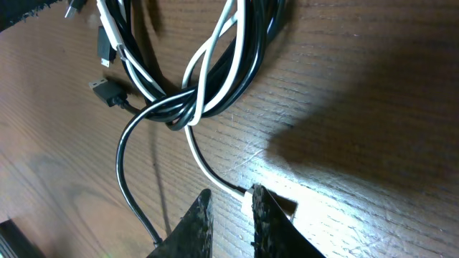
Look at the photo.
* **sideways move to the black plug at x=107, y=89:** Left by 8.2 cm
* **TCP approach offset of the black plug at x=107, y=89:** 8.3 cm
